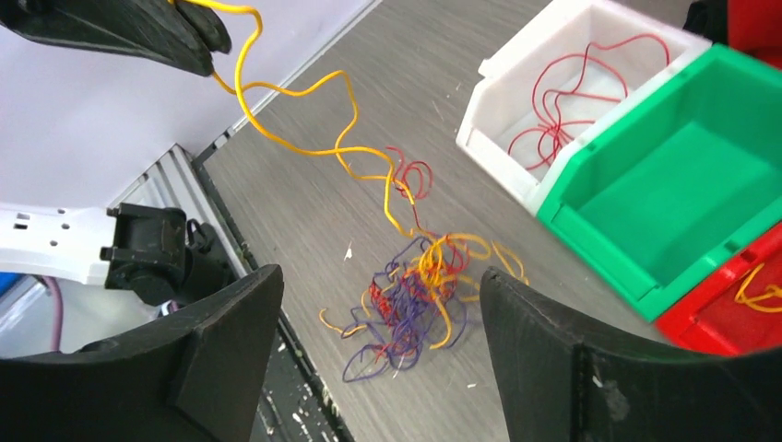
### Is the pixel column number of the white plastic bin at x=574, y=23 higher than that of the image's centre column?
Yes.

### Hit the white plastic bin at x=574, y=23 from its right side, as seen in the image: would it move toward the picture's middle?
Yes.

